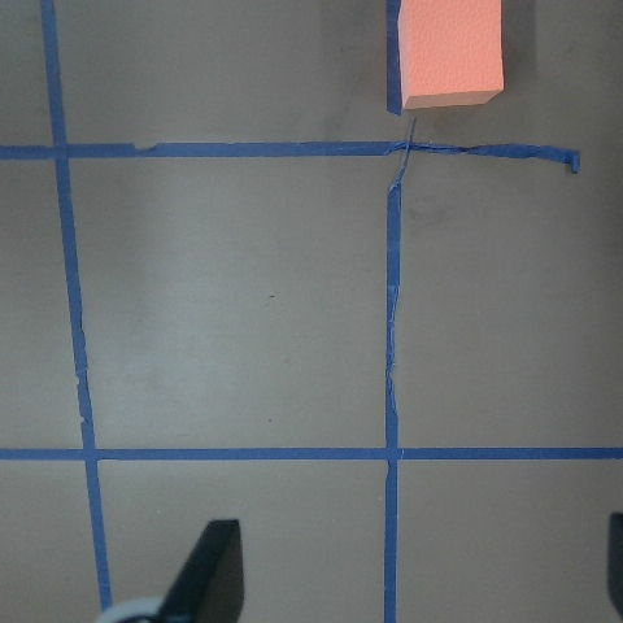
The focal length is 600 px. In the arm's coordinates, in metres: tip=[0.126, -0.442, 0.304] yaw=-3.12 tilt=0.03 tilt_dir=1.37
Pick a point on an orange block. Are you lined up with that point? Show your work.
Orange block: pixel (449, 38)
Spot straight below the gripper: (395, 331)
Gap right in the picture ≈ 0.035 m
Gap up in the picture ≈ 0.192 m
Picture right, in the arm's axes = (cos(yaw), sin(yaw)) = (cos(-3.12), sin(-3.12)) = (-1.000, -0.022)
Picture up, in the arm's axes = (-sin(yaw), cos(yaw)) = (0.022, -1.000)
Move = gap right × picture right + gap up × picture up = 0.035 × (-1.000, -0.022) + 0.192 × (0.022, -1.000) = (-0.031, -0.193) m
New position = tip + move = (0.126, -0.442) + (-0.031, -0.193) = (0.095, -0.635) m
Length of the move = √((-0.031)² + (-0.193)²) = 0.195 m
Lined up (within 0.02 m)? 0.195 ≥ 0.02, so no
